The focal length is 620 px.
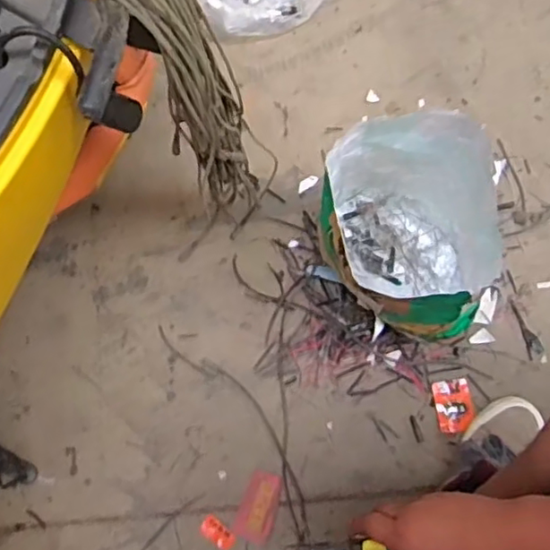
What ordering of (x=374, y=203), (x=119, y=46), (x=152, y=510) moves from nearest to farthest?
(x=119, y=46)
(x=152, y=510)
(x=374, y=203)

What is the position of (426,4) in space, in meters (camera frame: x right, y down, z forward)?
(0.264, -0.469, 1.069)

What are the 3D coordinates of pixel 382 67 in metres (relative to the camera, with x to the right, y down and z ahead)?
(0.175, -0.337, 1.000)

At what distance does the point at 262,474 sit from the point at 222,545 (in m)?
0.10

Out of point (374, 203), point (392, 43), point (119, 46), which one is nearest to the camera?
point (119, 46)

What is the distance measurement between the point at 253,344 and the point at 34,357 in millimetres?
324

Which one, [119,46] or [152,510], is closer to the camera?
[119,46]

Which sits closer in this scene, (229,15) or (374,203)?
(374,203)

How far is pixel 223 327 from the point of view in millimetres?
912

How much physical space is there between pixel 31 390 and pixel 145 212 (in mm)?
315

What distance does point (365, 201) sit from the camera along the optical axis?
3.076 feet

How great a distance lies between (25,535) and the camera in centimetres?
83.5

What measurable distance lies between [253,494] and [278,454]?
0.202 ft

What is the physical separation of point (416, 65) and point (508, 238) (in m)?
0.32

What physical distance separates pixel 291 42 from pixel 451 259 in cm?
46.3

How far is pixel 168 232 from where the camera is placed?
960mm

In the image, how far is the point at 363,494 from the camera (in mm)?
833

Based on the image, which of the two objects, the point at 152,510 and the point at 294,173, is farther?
the point at 294,173

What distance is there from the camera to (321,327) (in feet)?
2.97

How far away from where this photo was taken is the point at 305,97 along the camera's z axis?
3.313 feet

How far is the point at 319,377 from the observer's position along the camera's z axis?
0.88 m

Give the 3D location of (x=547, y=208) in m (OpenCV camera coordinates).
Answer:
(0.415, -0.102, 0.933)

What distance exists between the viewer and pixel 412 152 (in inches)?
30.73
